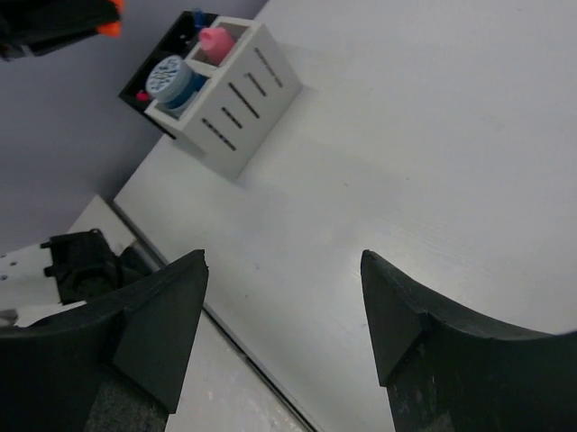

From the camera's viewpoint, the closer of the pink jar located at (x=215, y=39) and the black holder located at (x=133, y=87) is the pink jar.
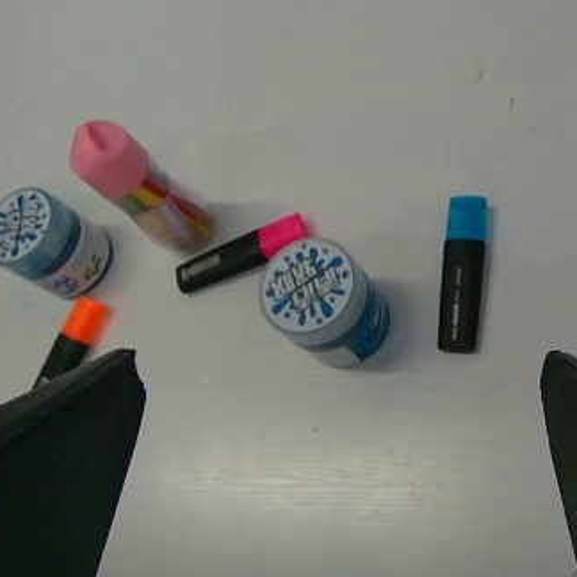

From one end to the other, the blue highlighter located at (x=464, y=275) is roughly 10.5cm.
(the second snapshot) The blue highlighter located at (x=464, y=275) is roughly 2.7cm across.
